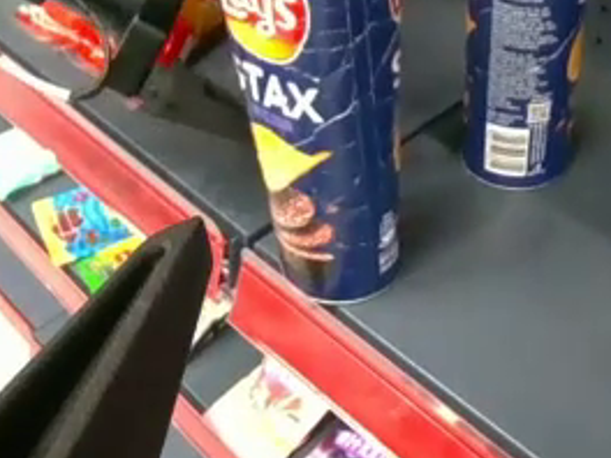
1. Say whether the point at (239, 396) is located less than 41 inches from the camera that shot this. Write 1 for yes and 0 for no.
1
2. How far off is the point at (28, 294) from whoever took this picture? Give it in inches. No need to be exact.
60 inches
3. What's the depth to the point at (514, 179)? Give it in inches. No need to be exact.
17 inches
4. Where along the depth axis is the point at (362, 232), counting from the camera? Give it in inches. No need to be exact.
14 inches
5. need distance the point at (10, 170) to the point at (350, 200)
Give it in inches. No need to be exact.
34 inches
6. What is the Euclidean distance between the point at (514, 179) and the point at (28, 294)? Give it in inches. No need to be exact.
50 inches
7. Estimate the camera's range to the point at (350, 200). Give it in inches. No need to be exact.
13 inches
